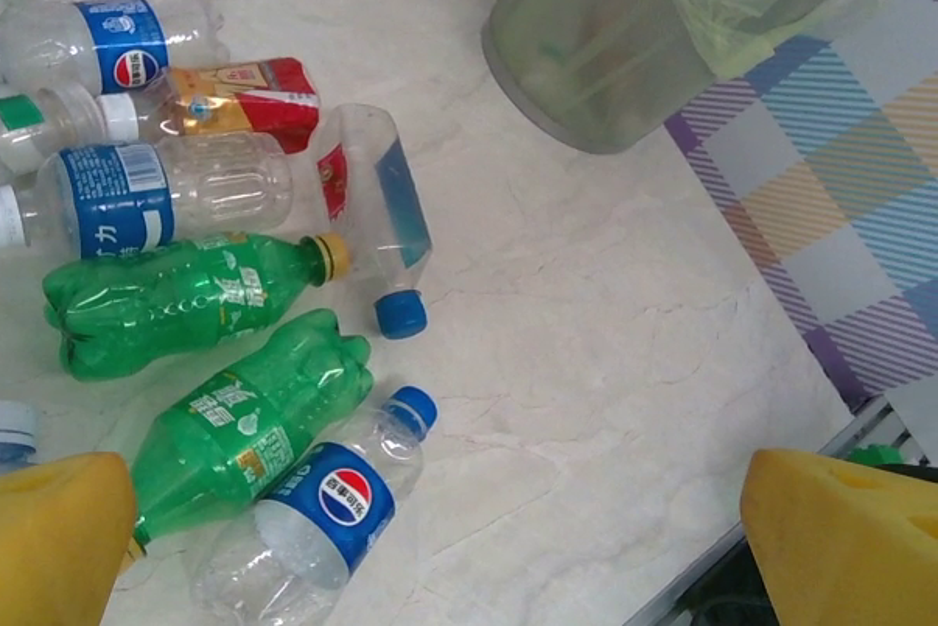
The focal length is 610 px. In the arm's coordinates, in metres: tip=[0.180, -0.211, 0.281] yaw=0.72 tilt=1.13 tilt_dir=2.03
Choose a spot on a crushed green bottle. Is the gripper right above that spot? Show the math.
Crushed green bottle: pixel (123, 313)
Going straight down, the gripper lands at: (165, 617)
Error right in the picture: about -0.054 m
Error up in the picture: about 0.119 m
Picture right, in the arm's axes = (cos(yaw), sin(yaw)) = (cos(0.72), sin(0.72)) = (0.752, 0.659)
Picture up, in the arm's axes = (-sin(yaw), cos(yaw)) = (-0.659, 0.752)
Move = error right * picture right + error up * picture up = -0.054 * (0.752, 0.659) + 0.119 * (-0.659, 0.752) = (-0.119, 0.054) m
Goal = tip + move = (0.180, -0.211) + (-0.119, 0.054) = (0.061, -0.157) m
Length of the move = sqrt((-0.119)^2 + 0.054^2) = 0.131 m
Lined up (within 0.02 m)? 0.131 >= 0.02, so no
